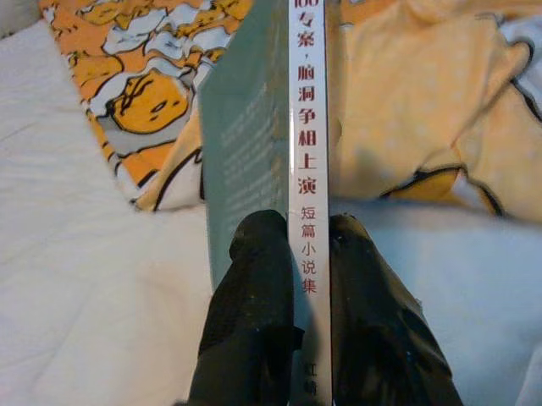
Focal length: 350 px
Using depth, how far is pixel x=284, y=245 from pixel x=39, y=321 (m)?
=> 0.319 m
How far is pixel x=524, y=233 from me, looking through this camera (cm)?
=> 27.4 cm
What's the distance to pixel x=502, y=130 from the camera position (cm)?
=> 30.0 cm
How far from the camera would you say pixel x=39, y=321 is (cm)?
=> 30.3 cm
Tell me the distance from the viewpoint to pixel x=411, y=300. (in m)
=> 0.068 m
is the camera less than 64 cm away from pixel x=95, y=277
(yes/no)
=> yes
